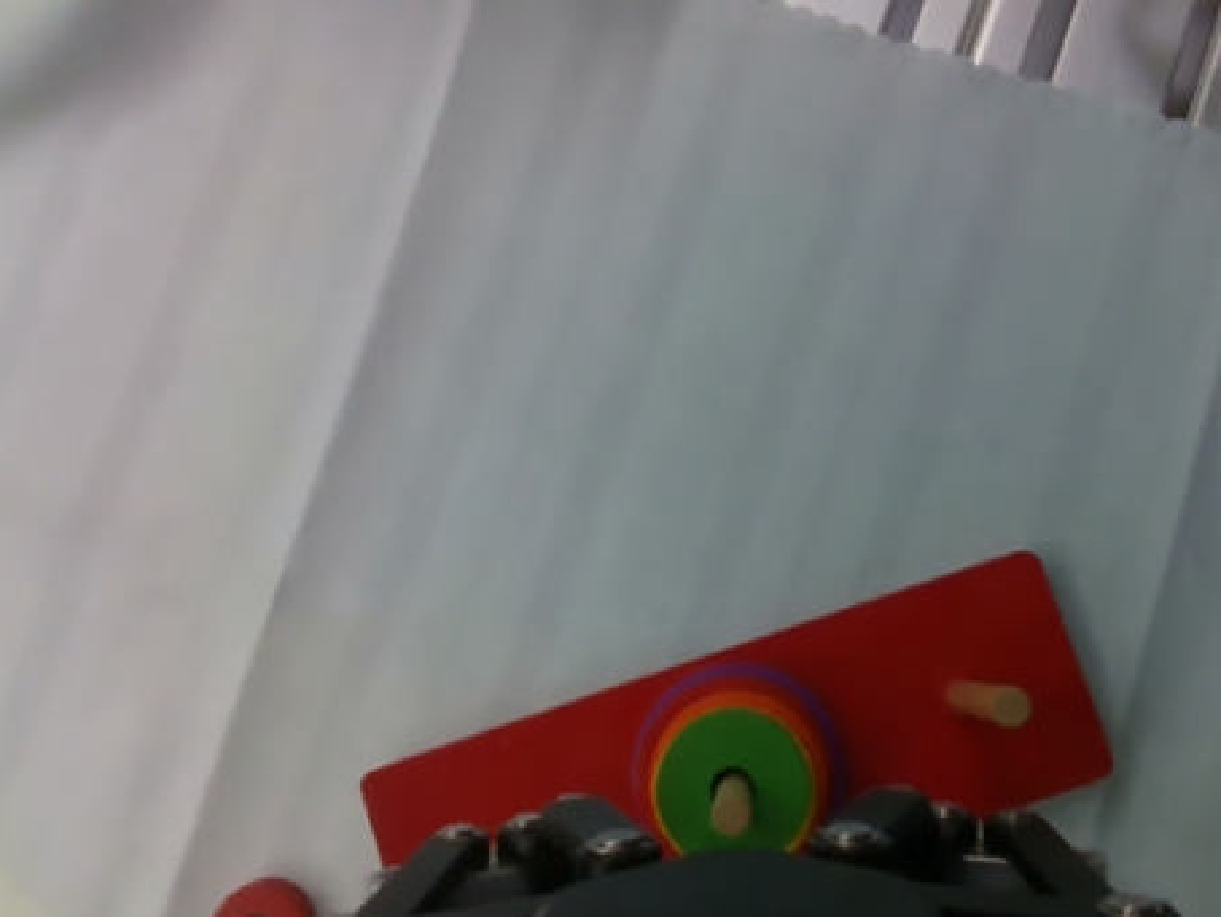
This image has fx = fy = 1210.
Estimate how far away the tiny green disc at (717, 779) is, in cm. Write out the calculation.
True span ~ 3.5 cm
Opposite edges: (654, 779), (813, 779)
Span in the image = 813 - 654 = 159 px
Depth = focal length * true span / span in the image = 1210 * 3.5 / 159 = 26.6 cm
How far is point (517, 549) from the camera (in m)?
0.319
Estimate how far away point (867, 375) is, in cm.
32.5
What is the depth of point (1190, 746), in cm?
31.4
